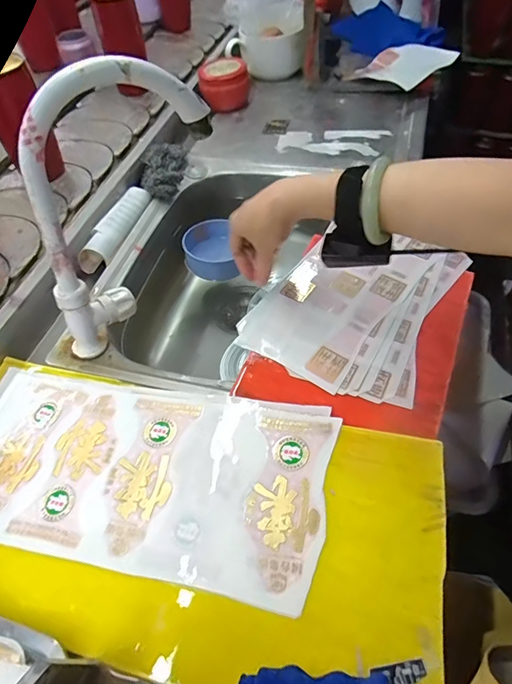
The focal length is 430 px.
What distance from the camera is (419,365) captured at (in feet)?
1.562

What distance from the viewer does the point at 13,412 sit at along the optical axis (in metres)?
0.486

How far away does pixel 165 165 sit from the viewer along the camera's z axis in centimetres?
73.0

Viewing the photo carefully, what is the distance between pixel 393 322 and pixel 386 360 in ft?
0.187

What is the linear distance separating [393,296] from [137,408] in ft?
1.099

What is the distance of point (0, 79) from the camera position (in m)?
0.612

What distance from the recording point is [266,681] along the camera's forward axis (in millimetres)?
298

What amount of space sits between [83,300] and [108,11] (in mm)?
661

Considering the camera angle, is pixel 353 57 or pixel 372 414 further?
pixel 353 57

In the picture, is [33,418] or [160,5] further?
[160,5]

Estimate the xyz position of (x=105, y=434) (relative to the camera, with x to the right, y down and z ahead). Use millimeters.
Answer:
(-161, 99, 455)

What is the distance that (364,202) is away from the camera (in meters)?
0.377

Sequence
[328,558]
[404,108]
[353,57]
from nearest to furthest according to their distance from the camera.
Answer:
1. [328,558]
2. [404,108]
3. [353,57]

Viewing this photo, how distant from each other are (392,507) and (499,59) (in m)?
1.564

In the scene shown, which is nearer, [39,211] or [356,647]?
[356,647]

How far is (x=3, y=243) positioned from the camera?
24.96 inches

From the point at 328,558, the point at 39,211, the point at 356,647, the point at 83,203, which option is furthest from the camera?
the point at 83,203

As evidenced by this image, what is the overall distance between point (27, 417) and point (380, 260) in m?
0.418

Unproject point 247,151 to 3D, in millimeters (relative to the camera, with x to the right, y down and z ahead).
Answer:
(-15, -351, 785)

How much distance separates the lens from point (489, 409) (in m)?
0.846

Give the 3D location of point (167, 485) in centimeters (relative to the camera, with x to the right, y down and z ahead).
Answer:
(-8.6, 13.9, 41.6)

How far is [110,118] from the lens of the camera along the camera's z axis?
2.739ft

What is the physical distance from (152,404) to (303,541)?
212mm
